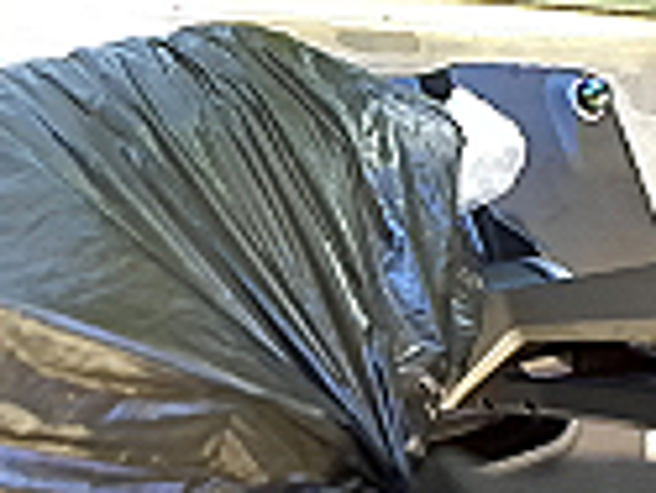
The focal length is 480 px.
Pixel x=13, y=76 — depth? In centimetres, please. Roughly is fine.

16 centimetres

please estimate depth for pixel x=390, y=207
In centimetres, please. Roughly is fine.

16 centimetres

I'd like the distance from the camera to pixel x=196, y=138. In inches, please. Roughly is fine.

6 inches

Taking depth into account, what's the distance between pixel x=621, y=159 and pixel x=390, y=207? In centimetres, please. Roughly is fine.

56 centimetres

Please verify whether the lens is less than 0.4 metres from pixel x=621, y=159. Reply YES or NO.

NO

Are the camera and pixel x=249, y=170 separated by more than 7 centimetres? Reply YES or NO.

YES

